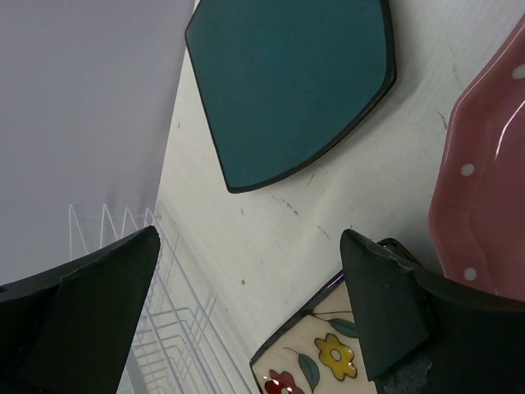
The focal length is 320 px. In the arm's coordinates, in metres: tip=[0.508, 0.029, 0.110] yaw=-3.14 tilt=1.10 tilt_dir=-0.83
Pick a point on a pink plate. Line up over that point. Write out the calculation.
Pink plate: pixel (477, 215)
Spot straight below the gripper: (368, 214)
Gap right in the picture: about 0.064 m
Gap up in the picture: about 0.012 m
Picture right, in the arm's axes = (cos(yaw), sin(yaw)) = (cos(-3.14), sin(-3.14)) = (-1.000, -0.002)
Picture up, in the arm's axes = (-sin(yaw), cos(yaw)) = (0.002, -1.000)
Move = gap right * picture right + gap up * picture up = 0.064 * (-1.000, -0.002) + 0.012 * (0.002, -1.000) = (-0.064, -0.012) m
Target = tip + move = (0.508, 0.029) + (-0.064, -0.012) = (0.444, 0.017) m
Distance to move = sqrt((-0.064)^2 + (-0.012)^2) = 0.065 m
Lined up before the move (within 0.02 m)? 0.065 >= 0.02, so no
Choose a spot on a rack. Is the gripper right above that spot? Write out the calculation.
Rack: pixel (179, 355)
Spot straight below the gripper: (368, 214)
Gap right in the picture: about -0.316 m
Gap up in the picture: about -0.276 m
Picture right, in the arm's axes = (cos(yaw), sin(yaw)) = (cos(-3.14), sin(-3.14)) = (-1.000, -0.002)
Picture up, in the arm's axes = (-sin(yaw), cos(yaw)) = (0.002, -1.000)
Move = gap right * picture right + gap up * picture up = -0.316 * (-1.000, -0.002) + (-0.276) * (0.002, -1.000) = (0.315, 0.277) m
Target = tip + move = (0.508, 0.029) + (0.315, 0.277) = (0.823, 0.306) m
Distance to move = sqrt(0.315^2 + 0.277^2) = 0.419 m
Lined up (within 0.02 m)? 0.419 >= 0.02, so no
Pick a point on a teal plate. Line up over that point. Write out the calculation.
Teal plate: pixel (292, 71)
Spot straight below the gripper: (368, 214)
Gap right in the picture: about -0.055 m
Gap up in the picture: about 0.092 m
Picture right, in the arm's axes = (cos(yaw), sin(yaw)) = (cos(-3.14), sin(-3.14)) = (-1.000, -0.002)
Picture up, in the arm's axes = (-sin(yaw), cos(yaw)) = (0.002, -1.000)
Move = gap right * picture right + gap up * picture up = -0.055 * (-1.000, -0.002) + 0.092 * (0.002, -1.000) = (0.055, -0.092) m
Target = tip + move = (0.508, 0.029) + (0.055, -0.092) = (0.563, -0.063) m
Distance to move = sqrt(0.055^2 + (-0.092)^2) = 0.107 m
Lined up before the move (within 0.02 m)? 0.107 >= 0.02, so no
